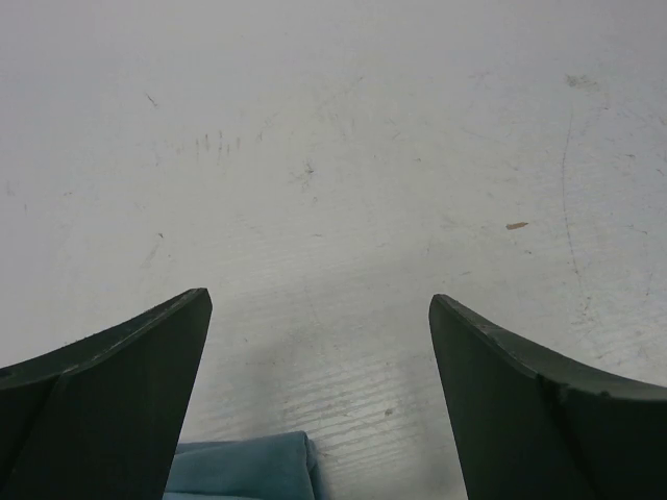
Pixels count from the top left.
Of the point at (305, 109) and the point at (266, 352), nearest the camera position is the point at (266, 352).
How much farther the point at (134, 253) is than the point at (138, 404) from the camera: 13 cm.
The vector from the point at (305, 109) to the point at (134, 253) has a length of 14 cm.
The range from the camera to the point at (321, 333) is 20 cm.
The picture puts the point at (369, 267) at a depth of 22 cm.
